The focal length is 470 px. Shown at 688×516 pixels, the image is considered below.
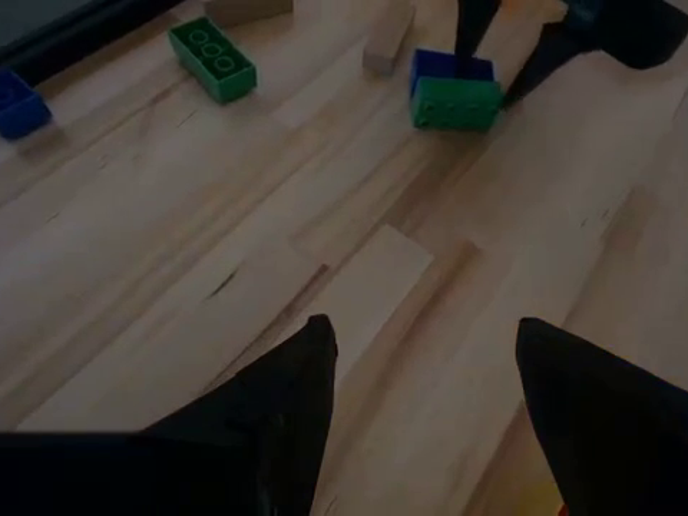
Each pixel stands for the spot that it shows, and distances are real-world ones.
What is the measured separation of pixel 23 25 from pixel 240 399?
0.39 meters

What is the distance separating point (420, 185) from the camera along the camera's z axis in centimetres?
33.1

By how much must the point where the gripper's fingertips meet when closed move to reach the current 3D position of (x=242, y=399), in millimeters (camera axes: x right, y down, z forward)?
(-35, 0, -40)

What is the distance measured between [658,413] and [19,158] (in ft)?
1.21

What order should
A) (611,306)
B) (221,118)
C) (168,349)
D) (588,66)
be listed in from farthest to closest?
1. (588,66)
2. (221,118)
3. (611,306)
4. (168,349)

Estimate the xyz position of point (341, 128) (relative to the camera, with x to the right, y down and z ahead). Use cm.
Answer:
(-0.1, -9.7, 34.9)

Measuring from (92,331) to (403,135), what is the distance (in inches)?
9.52

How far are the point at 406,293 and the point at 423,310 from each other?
1.5 cm

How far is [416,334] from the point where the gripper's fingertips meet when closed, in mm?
177

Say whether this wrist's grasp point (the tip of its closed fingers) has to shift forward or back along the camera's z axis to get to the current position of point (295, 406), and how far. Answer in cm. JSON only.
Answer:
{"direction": "back", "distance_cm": 3.4}

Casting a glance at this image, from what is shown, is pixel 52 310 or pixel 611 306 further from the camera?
pixel 611 306

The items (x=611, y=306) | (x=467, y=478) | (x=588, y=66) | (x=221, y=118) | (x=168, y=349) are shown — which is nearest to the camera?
(x=467, y=478)

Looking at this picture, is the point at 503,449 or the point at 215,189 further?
the point at 215,189

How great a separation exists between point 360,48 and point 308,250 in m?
0.20

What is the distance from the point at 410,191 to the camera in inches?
12.94

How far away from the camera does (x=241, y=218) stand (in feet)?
1.01

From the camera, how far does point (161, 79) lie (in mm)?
356

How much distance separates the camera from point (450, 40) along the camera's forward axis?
0.41 metres

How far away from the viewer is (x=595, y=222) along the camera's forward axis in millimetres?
329

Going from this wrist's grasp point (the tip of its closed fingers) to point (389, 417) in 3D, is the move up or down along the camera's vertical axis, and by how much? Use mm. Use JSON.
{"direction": "down", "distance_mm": 70}

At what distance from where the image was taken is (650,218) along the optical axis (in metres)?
0.34

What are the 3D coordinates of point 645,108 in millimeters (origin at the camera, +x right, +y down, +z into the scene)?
(271, -135, 390)

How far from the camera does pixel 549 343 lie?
0.09 m

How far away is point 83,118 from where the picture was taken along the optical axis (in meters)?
0.34

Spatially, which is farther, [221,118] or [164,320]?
[221,118]

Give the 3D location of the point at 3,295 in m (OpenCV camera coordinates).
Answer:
(-0.188, 0.021, 0.275)

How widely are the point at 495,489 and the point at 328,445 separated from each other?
0.308 feet
